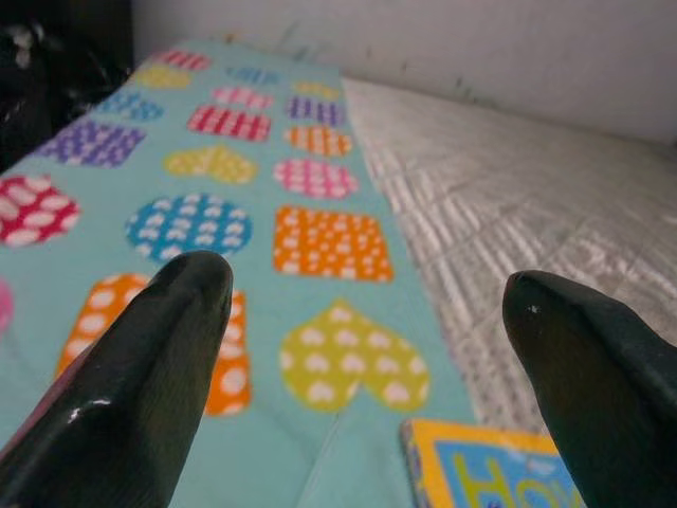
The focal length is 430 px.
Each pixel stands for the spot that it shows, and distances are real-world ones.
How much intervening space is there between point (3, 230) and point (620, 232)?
0.86 m

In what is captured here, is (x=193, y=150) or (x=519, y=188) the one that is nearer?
(x=193, y=150)

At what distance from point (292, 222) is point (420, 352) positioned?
224 millimetres

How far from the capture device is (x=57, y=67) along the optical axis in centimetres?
89.3

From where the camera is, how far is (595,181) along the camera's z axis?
96.3 centimetres

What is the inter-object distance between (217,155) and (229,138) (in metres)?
0.07

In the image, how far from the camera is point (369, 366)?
1.166 ft

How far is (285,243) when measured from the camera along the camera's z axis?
18.70 inches

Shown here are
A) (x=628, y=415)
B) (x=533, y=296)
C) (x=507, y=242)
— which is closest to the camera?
(x=628, y=415)

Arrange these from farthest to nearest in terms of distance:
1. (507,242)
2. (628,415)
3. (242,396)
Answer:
(507,242) → (242,396) → (628,415)

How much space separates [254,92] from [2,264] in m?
0.65

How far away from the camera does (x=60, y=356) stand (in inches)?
11.81

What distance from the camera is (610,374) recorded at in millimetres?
66

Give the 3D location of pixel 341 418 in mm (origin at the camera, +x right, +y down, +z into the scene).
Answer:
(-2, 118, 307)

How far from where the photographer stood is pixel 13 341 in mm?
301

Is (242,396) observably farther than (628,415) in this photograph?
Yes

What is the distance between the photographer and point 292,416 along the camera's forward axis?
0.987 ft

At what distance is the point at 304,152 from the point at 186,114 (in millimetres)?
211

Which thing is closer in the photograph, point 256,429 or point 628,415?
point 628,415

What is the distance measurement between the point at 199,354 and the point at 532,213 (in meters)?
0.74

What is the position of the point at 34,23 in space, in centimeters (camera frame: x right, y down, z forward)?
(-60.9, -45.1, 85.0)

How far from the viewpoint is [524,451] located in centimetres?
31.6

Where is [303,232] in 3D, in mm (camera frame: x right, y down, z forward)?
(-47, -24, 504)
